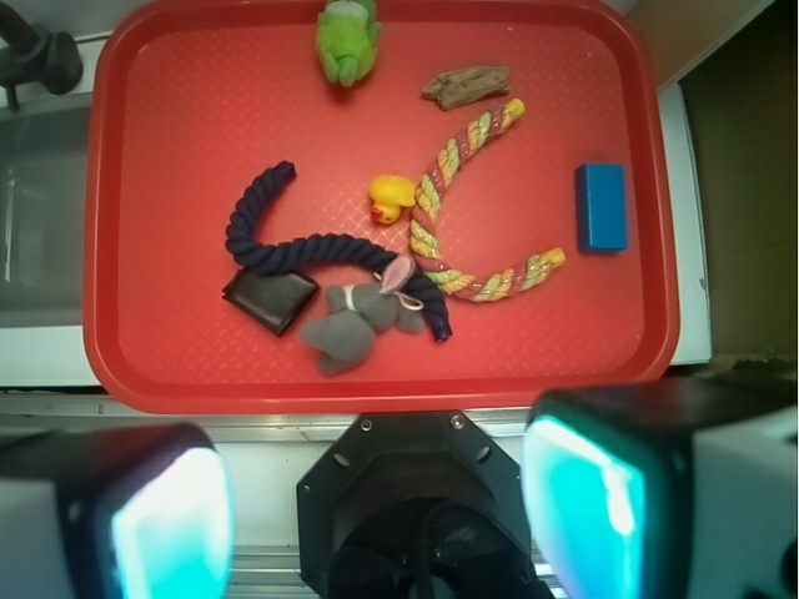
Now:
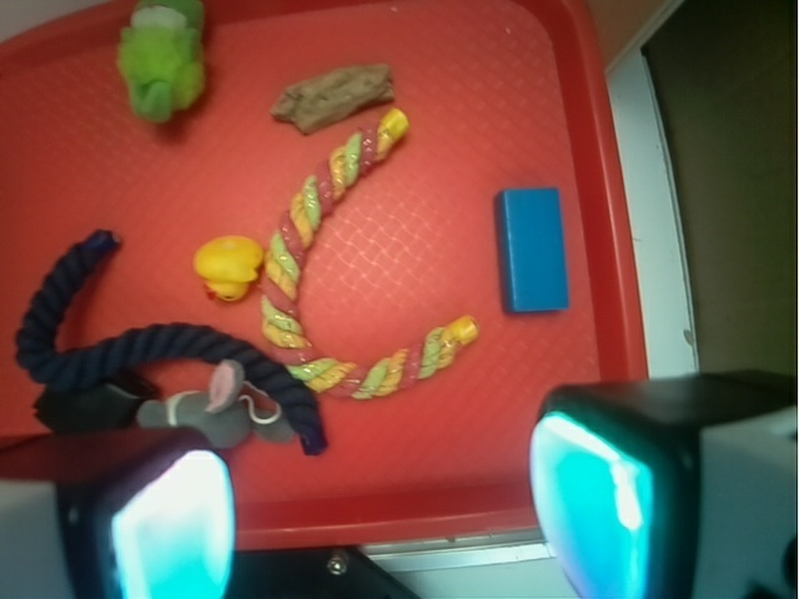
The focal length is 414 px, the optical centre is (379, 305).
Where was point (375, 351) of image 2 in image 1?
[489, 268]
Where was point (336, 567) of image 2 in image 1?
[456, 423]
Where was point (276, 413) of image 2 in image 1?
[420, 304]
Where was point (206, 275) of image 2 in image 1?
[380, 198]
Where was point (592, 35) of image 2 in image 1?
[649, 64]
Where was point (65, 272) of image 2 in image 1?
[264, 188]
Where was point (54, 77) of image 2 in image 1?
[242, 40]
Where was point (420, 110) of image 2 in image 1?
[526, 102]
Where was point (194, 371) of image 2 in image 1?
[355, 272]
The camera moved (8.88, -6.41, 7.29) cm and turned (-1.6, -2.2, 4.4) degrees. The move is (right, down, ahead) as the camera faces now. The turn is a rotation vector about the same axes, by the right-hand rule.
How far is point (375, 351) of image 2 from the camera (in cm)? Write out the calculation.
Same point in image 1: (489, 268)
Lens distortion: small
Without the rotation = (489, 268) rotated by (1.6, 2.2, -4.4) degrees = (503, 247)
Disparity in x = 503 − 375 = 128 px
Pixels from centre = 503 − 379 = 124 px
Depth = (focal length × move right − pixels from centre × move ahead) ÷ disparity = (414 × 8.88 − 124 × 7.29) ÷ 128 = (3676.32 − 903.96) ÷ 128 = 2772.36 ÷ 128 = 21.7 cm
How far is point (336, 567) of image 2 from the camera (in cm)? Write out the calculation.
Same point in image 1: (456, 423)
Lens distortion: too large to triangulate
Estimated depth ≈ 20.0 cm
